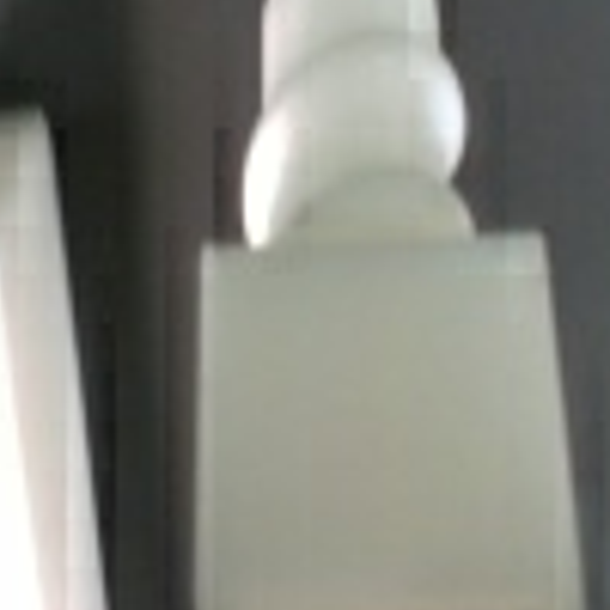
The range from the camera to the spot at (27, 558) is 16.2 centimetres.
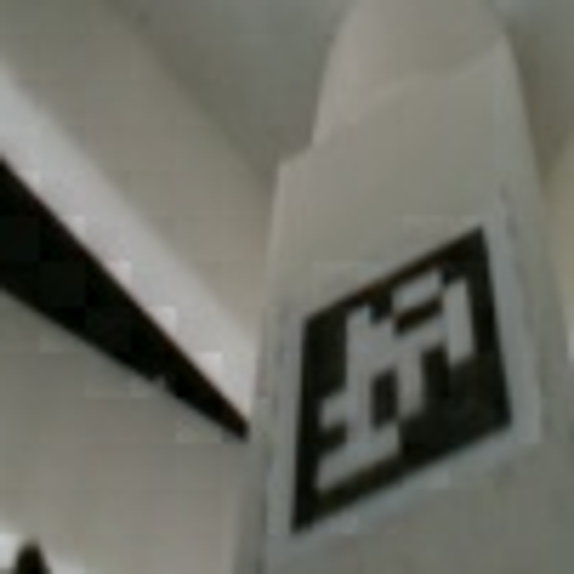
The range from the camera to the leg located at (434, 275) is 9.0 centimetres.
